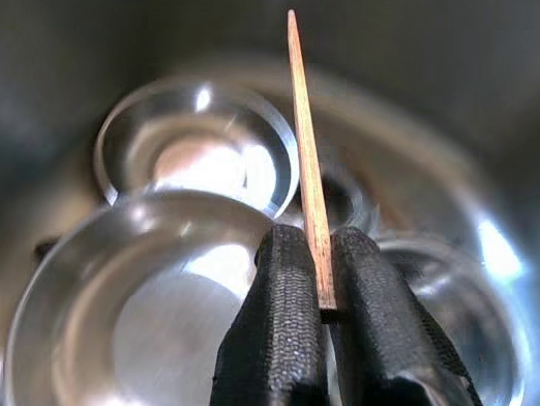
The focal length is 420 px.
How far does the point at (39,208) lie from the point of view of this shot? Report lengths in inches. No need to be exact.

12 in.

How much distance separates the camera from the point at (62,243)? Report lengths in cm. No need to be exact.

27 cm.

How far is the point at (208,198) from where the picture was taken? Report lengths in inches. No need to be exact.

12 in.

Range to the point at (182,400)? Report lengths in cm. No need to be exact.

26 cm.

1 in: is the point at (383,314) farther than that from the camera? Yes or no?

Yes.

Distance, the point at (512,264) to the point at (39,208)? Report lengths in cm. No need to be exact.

40 cm.

